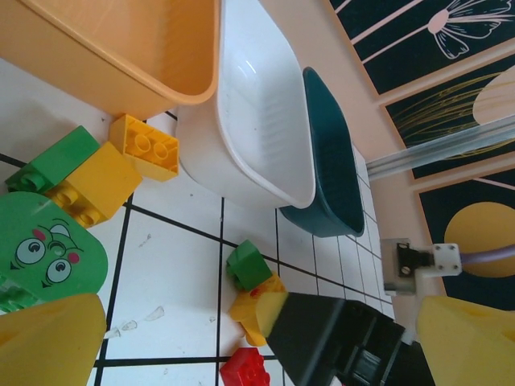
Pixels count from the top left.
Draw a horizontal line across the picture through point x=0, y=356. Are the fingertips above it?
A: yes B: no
A
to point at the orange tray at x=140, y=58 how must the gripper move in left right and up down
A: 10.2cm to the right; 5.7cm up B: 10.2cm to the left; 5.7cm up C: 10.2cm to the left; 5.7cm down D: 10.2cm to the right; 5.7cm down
B
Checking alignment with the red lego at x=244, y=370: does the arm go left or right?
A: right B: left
B
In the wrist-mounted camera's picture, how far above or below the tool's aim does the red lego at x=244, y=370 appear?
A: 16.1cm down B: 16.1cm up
A
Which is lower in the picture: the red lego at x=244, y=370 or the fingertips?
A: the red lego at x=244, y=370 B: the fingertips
A
